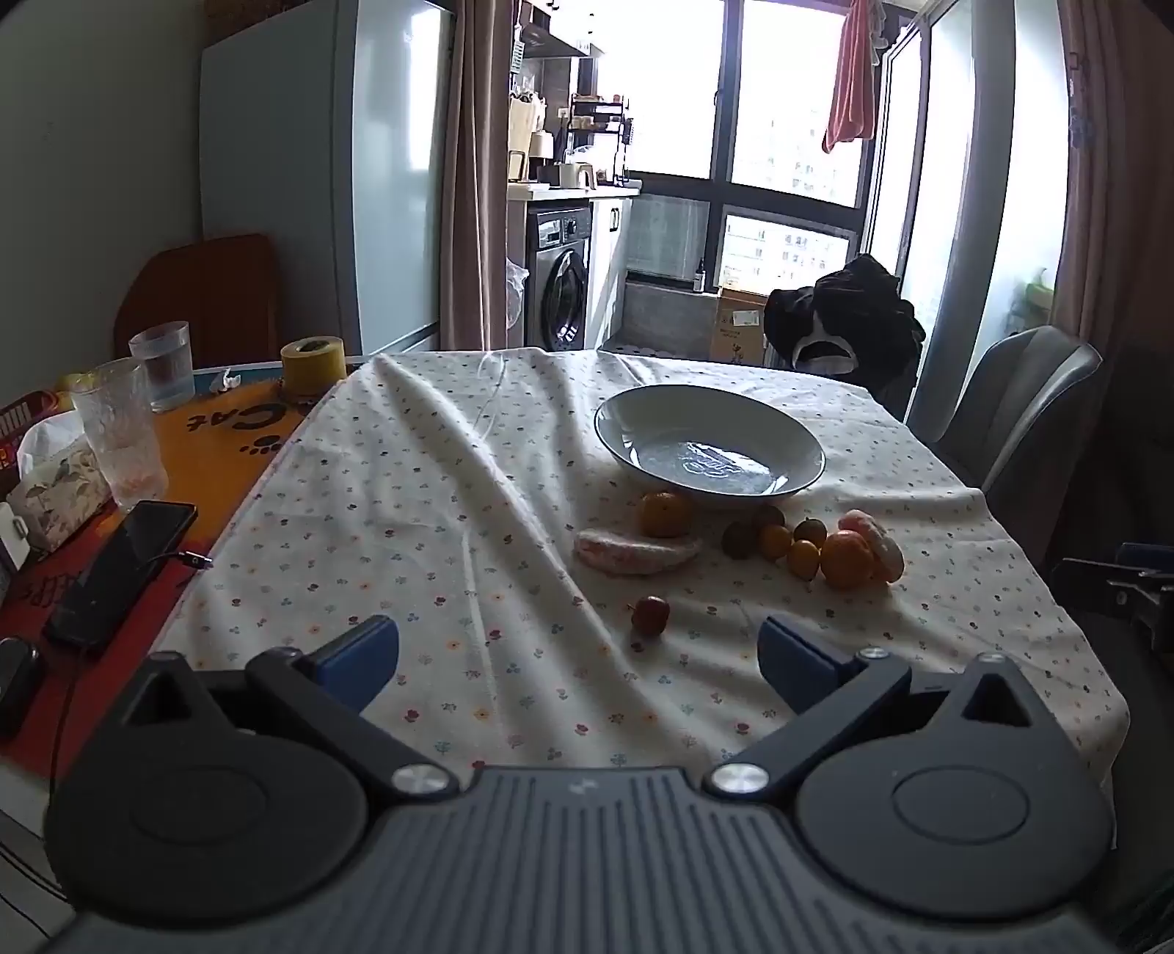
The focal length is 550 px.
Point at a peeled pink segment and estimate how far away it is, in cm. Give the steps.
Location: (635, 552)
Edges: (574, 548), (690, 559)
Size in the image = sqrt((690 - 574)^2 + (559 - 548)^2) = 117 px
Actual size ≈ 7.8 cm
Distance from the camera = focal length * actual size / size in the image = 550 * 7.8 / 117 = 36.7 cm
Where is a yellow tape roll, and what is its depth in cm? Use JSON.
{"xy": [314, 364], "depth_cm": 56.7}
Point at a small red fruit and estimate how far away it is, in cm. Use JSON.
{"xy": [651, 615], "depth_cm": 30.8}
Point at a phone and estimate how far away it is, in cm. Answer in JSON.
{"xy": [122, 569], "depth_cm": 29.9}
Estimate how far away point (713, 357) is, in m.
2.622
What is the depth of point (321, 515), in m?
0.383
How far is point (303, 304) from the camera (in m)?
1.037
